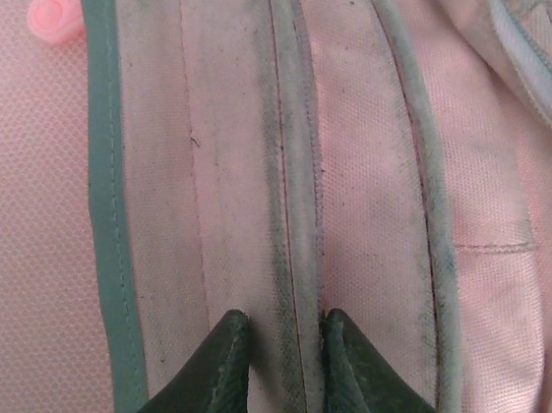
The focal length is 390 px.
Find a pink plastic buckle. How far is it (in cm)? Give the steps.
Location: (54, 14)
Edges: (27, 23), (81, 10)
Span in the image = √((81 - 27)² + (23 - 10)²) = 56 px
True span ≈ 1.7 cm
Depth = focal length · true span / span in the image = 390 · 1.7 / 56 = 11.8 cm
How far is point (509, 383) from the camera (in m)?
0.12
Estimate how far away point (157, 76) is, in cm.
11.5
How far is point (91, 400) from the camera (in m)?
0.11
